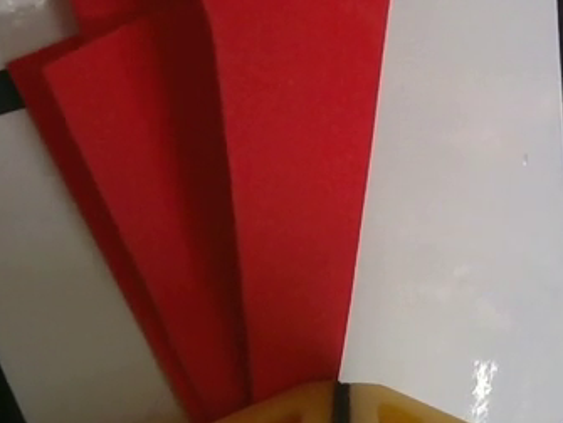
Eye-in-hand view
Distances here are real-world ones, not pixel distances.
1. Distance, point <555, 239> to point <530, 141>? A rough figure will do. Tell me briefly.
Roughly 2 cm in a straight line.
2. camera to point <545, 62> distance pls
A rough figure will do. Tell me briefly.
Estimated at 11 cm.
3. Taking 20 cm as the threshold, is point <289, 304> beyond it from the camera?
no
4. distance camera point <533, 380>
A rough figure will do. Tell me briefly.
13 cm, roughly.
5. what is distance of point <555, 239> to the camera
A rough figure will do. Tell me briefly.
Estimated at 12 cm.
